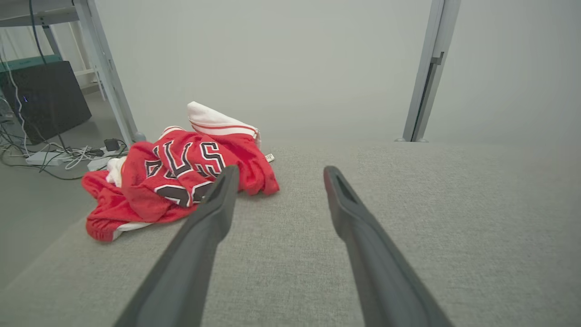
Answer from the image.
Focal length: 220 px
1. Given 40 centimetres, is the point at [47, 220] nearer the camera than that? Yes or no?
no
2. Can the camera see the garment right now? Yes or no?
yes
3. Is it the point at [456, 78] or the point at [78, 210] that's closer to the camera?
the point at [456, 78]
